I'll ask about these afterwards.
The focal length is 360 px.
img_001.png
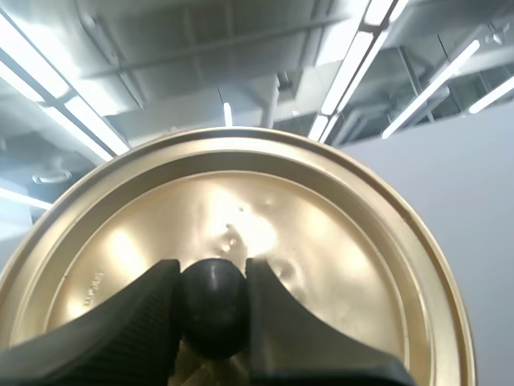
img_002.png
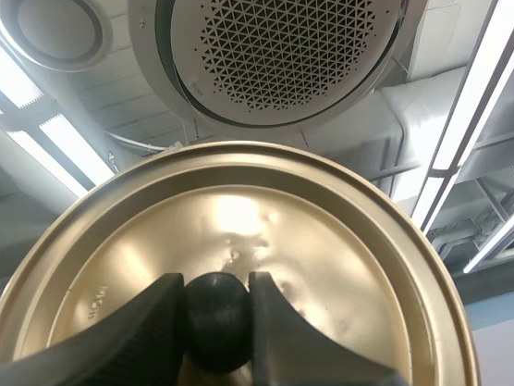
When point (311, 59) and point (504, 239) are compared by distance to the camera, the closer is point (311, 59).
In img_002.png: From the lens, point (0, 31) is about 3.4 ft away.
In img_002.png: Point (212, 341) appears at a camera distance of 0.4 ft.
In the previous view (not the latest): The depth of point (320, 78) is 9.1 ft.
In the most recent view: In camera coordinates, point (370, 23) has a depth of 3.8 ft.
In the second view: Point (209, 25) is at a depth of 3.4 ft.
